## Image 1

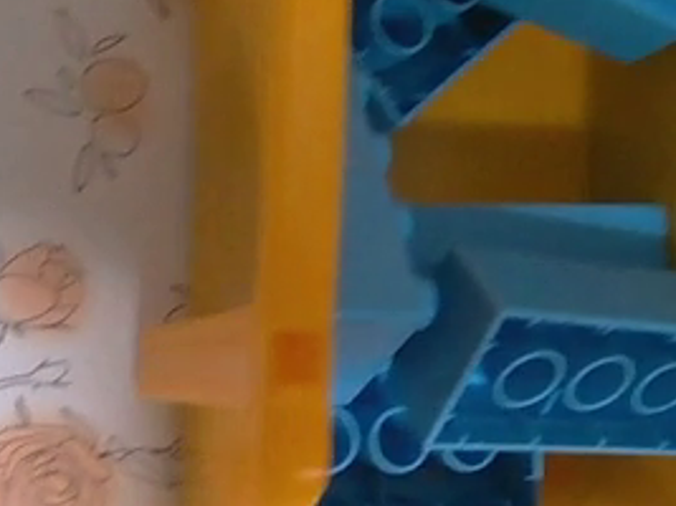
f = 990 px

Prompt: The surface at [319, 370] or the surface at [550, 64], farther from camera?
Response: The surface at [550, 64]

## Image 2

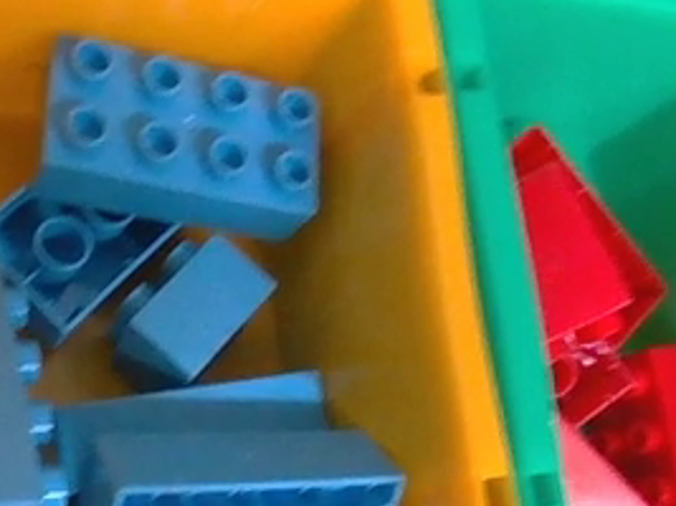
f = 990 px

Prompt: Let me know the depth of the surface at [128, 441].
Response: About 189 mm

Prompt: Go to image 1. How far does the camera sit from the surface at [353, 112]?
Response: About 181 mm

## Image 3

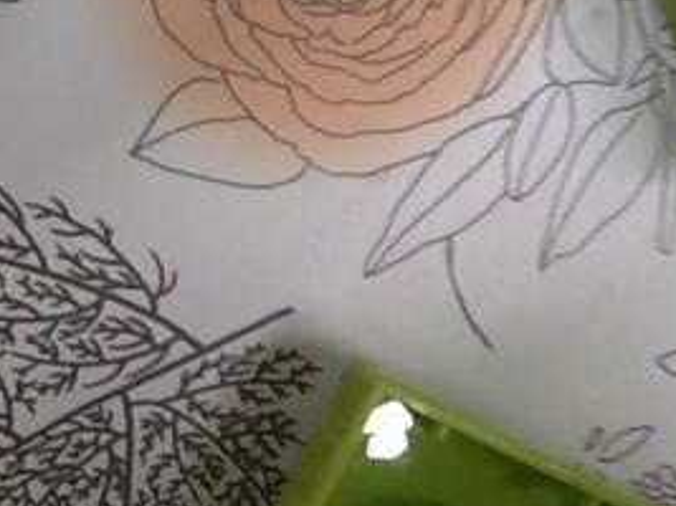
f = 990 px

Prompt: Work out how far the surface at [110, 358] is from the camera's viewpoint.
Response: About 93 mm

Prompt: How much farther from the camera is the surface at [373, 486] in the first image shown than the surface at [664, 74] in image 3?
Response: 90 mm

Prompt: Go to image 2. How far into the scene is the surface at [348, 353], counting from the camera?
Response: About 230 mm

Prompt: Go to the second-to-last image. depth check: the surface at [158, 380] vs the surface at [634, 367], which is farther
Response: The surface at [634, 367]

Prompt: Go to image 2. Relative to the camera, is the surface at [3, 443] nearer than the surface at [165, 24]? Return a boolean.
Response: True

